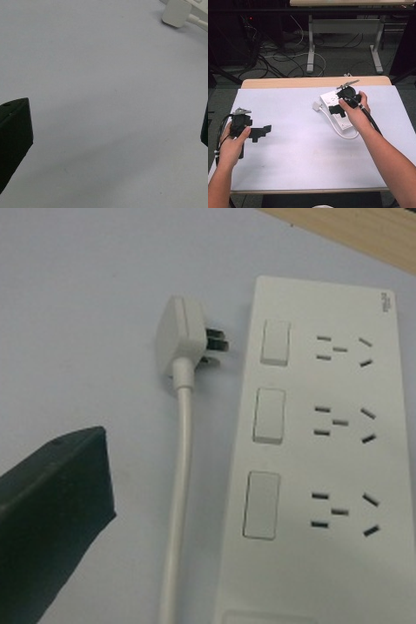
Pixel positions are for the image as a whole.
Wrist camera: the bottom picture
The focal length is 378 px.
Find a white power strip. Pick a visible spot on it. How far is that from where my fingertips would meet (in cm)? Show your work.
Where the fingertips would meet: at (287, 437), depth ≈ 11.2 cm
White power strip: at (324, 468), depth ≈ 17.5 cm
Forward = object depth - fingertip depth = 17.5 - 11.2 = 6.3 cm
Right of the fingertips ≈ 2.2 cm
Down from the fingertips ≈ 1.8 cm
Distance = √(forward² + right² + down²) = √(6.3² + 2.2² + 1.8²) = 6.9 cm
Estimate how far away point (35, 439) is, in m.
0.201
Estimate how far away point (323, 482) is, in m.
0.173
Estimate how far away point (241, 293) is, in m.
0.251
